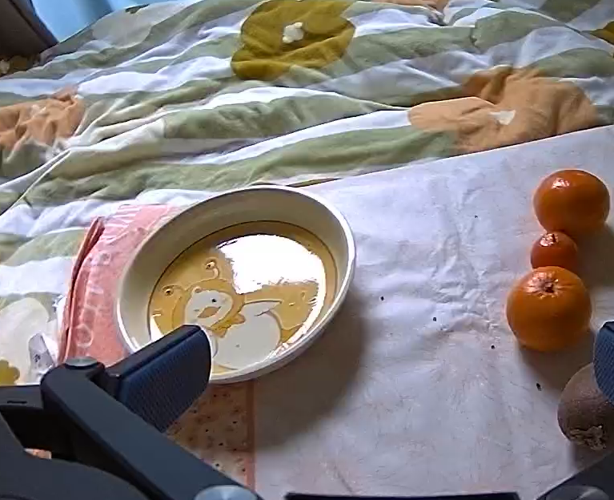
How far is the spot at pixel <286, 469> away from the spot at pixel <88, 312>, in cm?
24.0 centimeters

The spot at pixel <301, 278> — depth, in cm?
47.5 centimeters

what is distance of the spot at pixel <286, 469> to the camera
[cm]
37.0 centimeters

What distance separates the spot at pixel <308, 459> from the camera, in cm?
37.3 centimeters

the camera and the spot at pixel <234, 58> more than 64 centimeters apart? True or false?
true

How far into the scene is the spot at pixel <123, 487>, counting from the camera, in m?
0.068 meters

